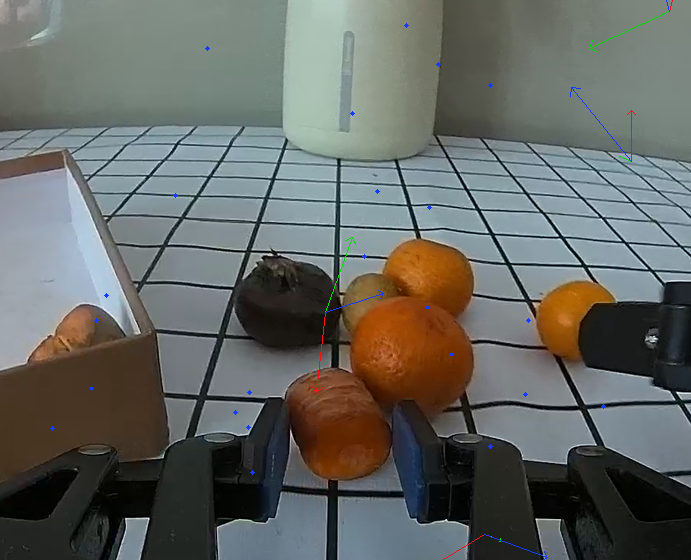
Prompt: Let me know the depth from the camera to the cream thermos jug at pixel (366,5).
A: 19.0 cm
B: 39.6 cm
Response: B

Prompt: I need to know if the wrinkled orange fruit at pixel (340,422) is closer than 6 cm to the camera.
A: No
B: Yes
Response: A

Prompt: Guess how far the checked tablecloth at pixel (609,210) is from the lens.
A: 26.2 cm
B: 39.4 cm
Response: B

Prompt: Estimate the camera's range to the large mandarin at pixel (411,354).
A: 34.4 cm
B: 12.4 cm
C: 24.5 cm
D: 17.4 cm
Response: D

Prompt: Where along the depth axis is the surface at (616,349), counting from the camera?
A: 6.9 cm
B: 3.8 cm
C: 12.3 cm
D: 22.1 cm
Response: C

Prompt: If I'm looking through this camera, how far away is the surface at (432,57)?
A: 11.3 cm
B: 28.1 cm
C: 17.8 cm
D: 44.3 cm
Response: D

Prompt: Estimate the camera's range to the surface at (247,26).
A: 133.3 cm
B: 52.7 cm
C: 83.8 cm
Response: B

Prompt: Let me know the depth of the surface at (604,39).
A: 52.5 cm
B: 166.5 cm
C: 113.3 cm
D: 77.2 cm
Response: A

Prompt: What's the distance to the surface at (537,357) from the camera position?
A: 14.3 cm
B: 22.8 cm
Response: B

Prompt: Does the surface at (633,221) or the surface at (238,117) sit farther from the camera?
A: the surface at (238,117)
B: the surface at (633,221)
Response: A

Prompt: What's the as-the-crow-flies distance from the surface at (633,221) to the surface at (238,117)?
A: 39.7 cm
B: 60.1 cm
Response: A

